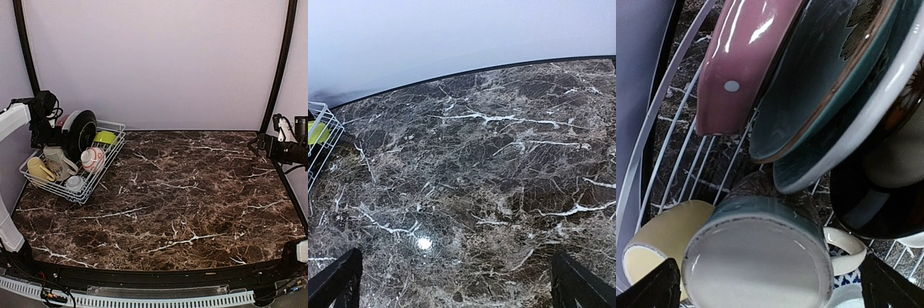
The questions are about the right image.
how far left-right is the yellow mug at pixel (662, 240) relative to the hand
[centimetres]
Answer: 7.9 left
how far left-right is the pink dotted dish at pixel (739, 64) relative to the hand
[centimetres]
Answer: 1.3 left
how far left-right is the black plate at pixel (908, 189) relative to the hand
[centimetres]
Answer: 6.7 right
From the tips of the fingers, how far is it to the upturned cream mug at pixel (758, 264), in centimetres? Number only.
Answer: 0.9
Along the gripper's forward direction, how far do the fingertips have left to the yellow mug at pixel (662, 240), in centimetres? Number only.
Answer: 4.1
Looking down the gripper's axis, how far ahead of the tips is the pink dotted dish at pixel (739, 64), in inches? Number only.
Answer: 1.2
